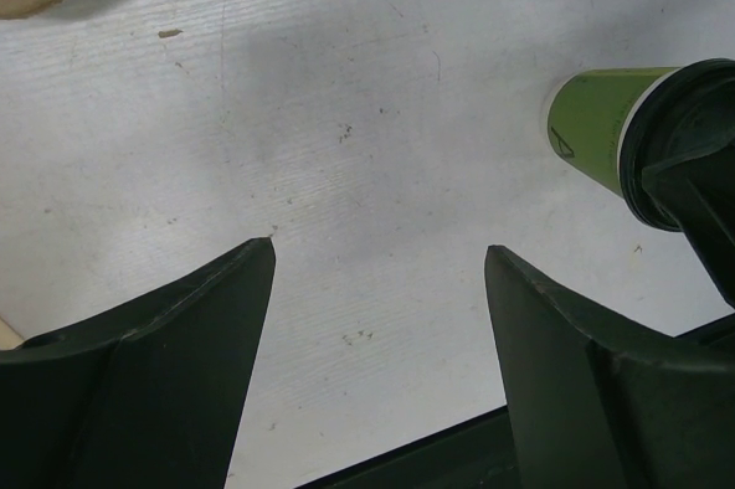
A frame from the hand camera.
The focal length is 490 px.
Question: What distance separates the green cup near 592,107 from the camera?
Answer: About 11.0 inches.

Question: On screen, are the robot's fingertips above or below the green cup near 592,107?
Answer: Below.

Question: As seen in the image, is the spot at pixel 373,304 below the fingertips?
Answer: Yes.

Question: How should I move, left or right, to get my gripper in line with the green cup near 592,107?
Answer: Right.

